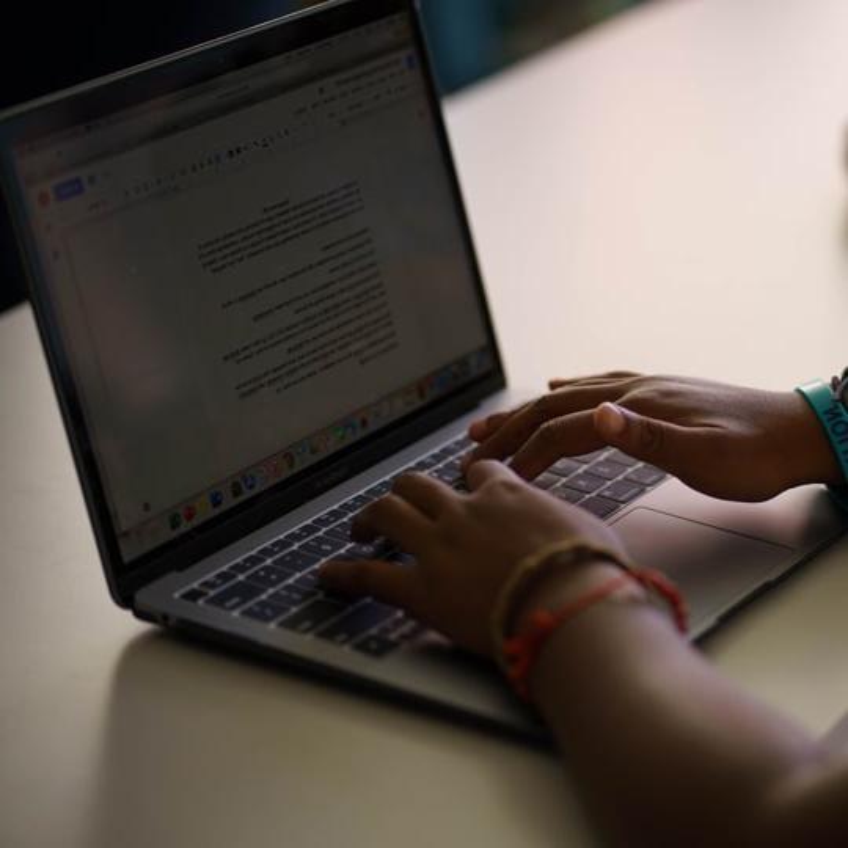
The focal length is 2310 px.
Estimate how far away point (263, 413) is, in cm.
107.4
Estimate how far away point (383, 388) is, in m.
1.14
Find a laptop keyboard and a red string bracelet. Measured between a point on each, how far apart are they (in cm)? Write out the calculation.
Laptop keyboard: pixel (330, 536), depth ~ 104.5 cm
Red string bracelet: pixel (553, 619), depth ~ 88.3 cm
Offset in the image plane ~ 9.5 cm
Depth offset = 104.5 - 88.3 = 16.2 cm
Total distance = sqrt(offset in the image plane**2 + depth offset**2) = sqrt(9.5**2 + 16.2**2) = 18.8 cm
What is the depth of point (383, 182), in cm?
114.2
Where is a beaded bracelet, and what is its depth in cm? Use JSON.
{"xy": [551, 621], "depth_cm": 88.3}
